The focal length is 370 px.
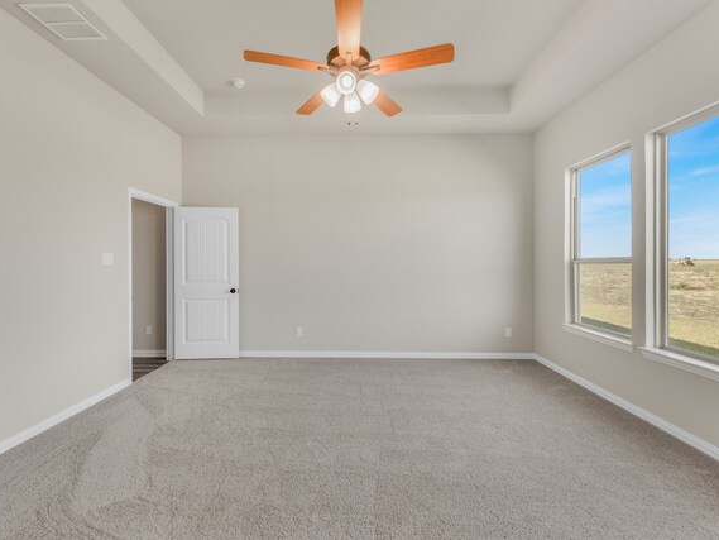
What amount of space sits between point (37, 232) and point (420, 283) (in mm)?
3835

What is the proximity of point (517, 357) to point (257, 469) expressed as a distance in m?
3.70

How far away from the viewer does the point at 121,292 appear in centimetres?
364

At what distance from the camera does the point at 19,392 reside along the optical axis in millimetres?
2490

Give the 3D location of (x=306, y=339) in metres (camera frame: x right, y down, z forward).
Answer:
(-0.69, 0.90, 4.82)

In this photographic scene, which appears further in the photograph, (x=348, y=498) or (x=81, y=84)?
(x=81, y=84)

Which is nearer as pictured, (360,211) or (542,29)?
(542,29)

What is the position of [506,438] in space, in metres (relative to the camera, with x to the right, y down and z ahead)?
(1.03, 1.19, 2.65)

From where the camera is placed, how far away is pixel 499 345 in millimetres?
4834

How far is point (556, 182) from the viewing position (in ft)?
14.0

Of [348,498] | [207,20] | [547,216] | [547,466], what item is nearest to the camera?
[348,498]

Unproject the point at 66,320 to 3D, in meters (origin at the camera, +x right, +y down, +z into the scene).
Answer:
(-2.35, 0.41, 2.93)

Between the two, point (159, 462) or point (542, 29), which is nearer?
point (159, 462)

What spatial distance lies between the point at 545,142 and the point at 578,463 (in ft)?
11.8

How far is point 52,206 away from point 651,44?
4.68m

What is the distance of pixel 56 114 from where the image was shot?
279 cm

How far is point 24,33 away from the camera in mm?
2508

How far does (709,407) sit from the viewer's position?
8.03 ft

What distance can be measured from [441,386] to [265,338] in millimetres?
2310

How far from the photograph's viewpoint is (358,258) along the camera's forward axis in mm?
4829

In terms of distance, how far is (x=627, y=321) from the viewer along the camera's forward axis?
3331 millimetres

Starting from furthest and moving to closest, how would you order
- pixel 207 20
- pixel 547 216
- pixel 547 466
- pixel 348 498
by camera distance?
pixel 547 216 > pixel 207 20 > pixel 547 466 > pixel 348 498

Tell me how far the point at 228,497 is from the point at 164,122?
409 cm
